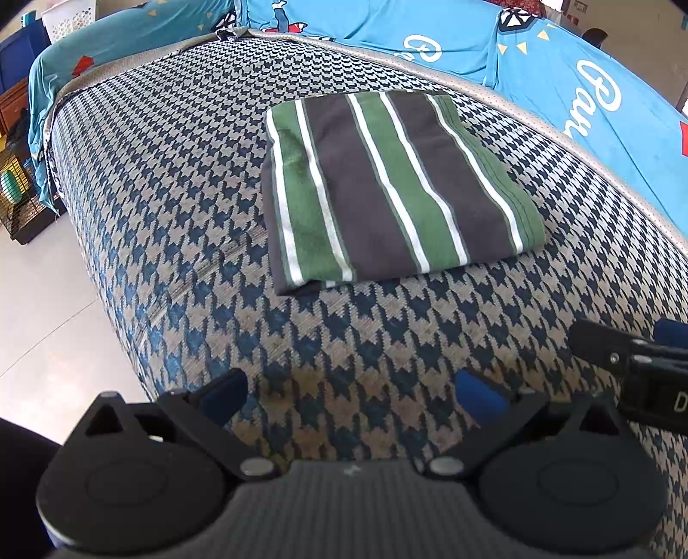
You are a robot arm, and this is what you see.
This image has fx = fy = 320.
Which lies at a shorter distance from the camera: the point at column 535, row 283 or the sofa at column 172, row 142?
The point at column 535, row 283.
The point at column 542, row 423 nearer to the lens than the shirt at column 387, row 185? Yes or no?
Yes.
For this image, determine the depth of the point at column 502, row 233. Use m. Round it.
0.20 m.
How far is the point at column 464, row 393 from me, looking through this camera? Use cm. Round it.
12 cm.
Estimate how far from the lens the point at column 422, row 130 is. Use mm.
242 mm.
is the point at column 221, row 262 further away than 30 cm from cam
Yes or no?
No.
